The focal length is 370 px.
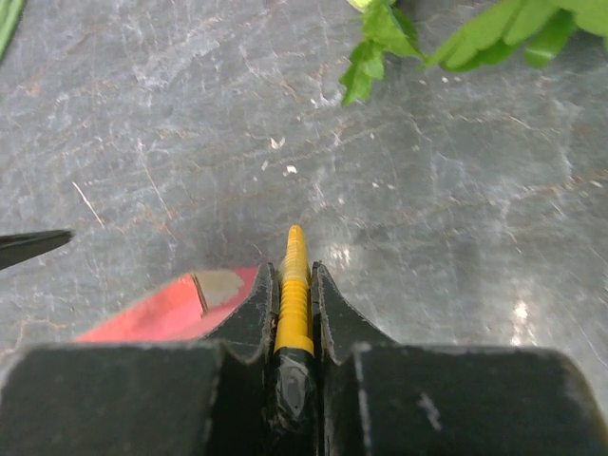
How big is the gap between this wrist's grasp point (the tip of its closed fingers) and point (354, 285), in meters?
0.110

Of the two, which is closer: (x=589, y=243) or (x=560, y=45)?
(x=560, y=45)

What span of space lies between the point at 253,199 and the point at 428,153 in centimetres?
13.2

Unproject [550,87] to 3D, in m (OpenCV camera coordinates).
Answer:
(0.139, -0.079, 0.205)

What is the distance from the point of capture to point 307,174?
0.268 metres

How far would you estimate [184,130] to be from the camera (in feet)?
1.047

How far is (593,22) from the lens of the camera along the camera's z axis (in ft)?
0.346

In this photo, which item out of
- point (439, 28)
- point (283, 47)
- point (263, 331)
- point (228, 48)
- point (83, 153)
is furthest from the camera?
point (83, 153)

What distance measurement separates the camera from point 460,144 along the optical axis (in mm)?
225

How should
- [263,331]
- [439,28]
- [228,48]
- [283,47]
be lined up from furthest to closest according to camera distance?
1. [228,48]
2. [283,47]
3. [439,28]
4. [263,331]

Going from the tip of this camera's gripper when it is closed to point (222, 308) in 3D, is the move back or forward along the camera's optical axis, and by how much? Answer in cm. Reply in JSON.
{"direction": "forward", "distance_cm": 6.8}

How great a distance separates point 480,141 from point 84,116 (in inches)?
14.64

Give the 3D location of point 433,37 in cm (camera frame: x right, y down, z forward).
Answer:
(8.3, -12.1, 23.3)

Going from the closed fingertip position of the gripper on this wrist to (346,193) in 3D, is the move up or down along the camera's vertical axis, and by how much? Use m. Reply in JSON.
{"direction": "up", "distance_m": 0.042}

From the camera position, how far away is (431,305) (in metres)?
0.230

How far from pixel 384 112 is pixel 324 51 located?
0.216 ft

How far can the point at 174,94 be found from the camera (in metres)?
0.326

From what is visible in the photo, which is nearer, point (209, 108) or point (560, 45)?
point (560, 45)

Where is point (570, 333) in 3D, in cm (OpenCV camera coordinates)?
(14.5, 5.7, 19.9)

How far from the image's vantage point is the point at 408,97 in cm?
23.9

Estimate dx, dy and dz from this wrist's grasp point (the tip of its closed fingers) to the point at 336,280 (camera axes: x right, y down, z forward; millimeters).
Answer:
(26, 18, 107)

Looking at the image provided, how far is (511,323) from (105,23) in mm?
439

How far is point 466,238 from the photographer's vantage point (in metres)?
0.222

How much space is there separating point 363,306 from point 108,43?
0.352 m

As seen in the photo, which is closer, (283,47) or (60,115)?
(283,47)

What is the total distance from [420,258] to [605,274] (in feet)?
0.309

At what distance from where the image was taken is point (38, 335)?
404 mm
